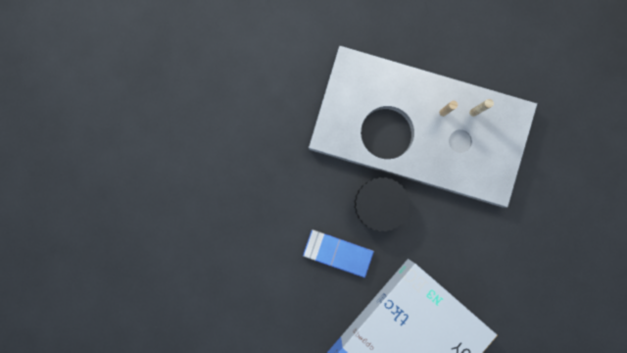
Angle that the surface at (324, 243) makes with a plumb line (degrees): 90
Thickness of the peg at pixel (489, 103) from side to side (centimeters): 0.7
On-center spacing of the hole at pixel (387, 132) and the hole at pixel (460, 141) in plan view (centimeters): 5.9
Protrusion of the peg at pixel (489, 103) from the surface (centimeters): 4.3
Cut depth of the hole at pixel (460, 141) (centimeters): 0.3
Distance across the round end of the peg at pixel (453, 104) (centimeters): 0.6
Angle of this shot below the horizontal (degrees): 87
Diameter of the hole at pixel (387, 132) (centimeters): 4.3
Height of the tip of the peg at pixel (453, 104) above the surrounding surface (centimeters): 3.6
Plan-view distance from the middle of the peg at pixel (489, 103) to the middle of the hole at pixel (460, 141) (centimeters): 2.5
